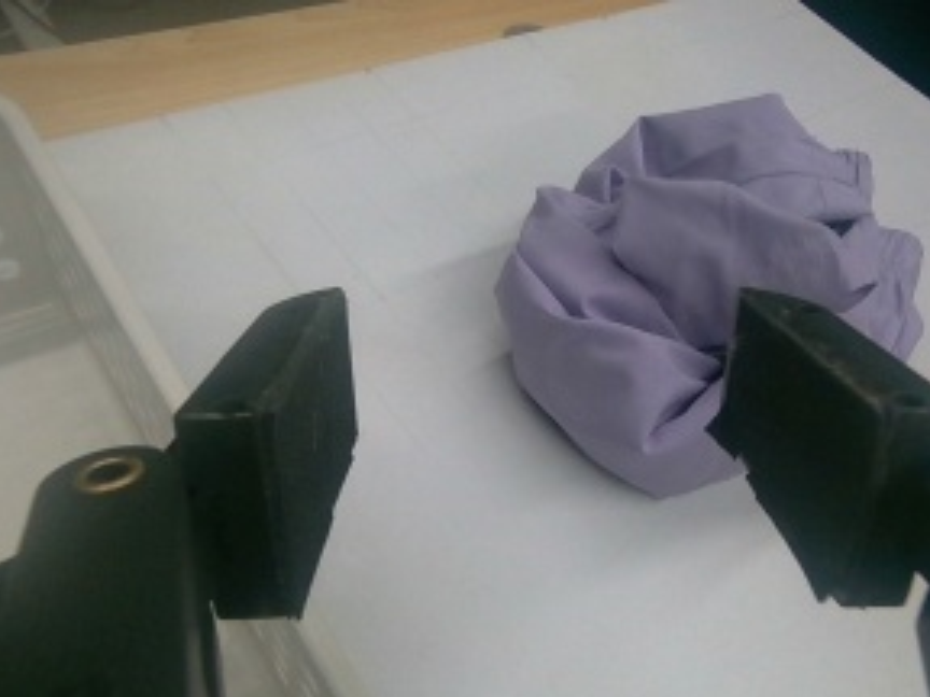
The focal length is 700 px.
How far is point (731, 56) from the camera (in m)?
0.513
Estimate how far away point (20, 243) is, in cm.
24.6
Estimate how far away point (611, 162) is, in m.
0.303
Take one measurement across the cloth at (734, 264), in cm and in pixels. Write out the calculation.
True span ≈ 16.9 cm
Opposite edges: (535, 399), (869, 173)
Apparent span = sqrt((869 - 535)^2 + (399 - 173)^2) = 403 px
